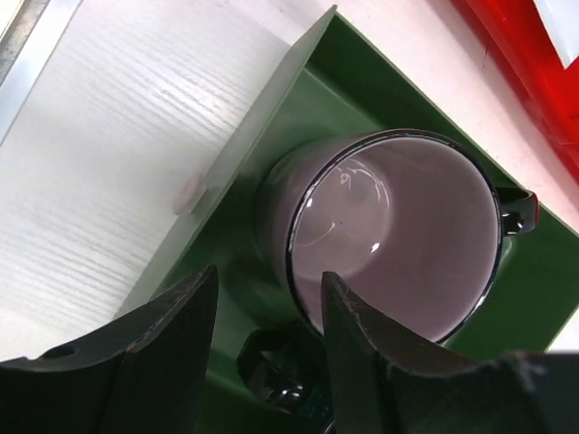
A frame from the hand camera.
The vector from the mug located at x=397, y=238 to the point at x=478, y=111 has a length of 0.096 m.
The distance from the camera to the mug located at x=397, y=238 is 0.224 m.
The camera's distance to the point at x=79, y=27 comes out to 0.188 m.
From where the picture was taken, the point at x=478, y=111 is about 0.248 m away.
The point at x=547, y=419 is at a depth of 0.030 m.
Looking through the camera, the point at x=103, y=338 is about 0.081 m away.
